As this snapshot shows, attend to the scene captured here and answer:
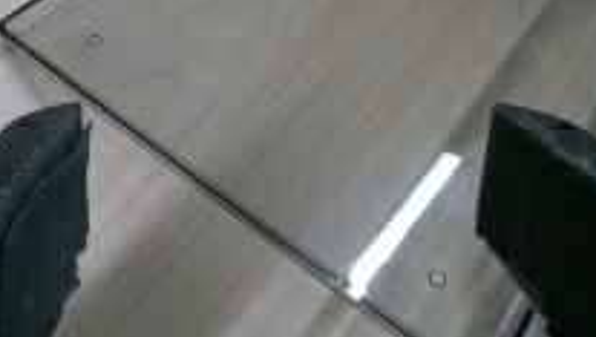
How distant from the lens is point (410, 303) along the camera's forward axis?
0.512 feet

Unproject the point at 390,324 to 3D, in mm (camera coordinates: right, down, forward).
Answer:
(21, 36, 152)

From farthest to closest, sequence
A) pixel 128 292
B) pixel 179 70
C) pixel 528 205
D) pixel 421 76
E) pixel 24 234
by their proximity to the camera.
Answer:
1. pixel 421 76
2. pixel 179 70
3. pixel 128 292
4. pixel 528 205
5. pixel 24 234

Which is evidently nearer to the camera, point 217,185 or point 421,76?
point 217,185

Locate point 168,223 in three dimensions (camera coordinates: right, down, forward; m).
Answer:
(-0.029, 0.012, 0.139)

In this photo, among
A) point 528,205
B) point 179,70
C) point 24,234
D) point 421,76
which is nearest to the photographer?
point 24,234

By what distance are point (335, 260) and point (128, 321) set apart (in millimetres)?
50

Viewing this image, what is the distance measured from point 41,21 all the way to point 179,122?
4.2 centimetres

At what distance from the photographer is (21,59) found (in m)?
0.138

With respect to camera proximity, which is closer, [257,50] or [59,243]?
[59,243]

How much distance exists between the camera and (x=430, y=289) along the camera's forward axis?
0.159 meters

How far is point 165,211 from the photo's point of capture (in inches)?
5.51

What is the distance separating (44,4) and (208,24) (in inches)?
1.64

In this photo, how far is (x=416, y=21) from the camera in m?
0.188

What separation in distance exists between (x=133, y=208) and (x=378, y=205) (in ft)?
0.201

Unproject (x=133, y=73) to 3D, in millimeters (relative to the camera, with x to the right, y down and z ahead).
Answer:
(-40, -23, 148)

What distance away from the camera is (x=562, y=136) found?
3.51 inches

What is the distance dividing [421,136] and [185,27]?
7.0 centimetres

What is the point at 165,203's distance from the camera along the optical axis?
14.1 cm

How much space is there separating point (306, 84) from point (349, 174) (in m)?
0.026

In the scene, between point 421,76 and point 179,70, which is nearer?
point 179,70

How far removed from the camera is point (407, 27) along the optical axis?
0.610 ft

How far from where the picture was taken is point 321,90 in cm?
16.7
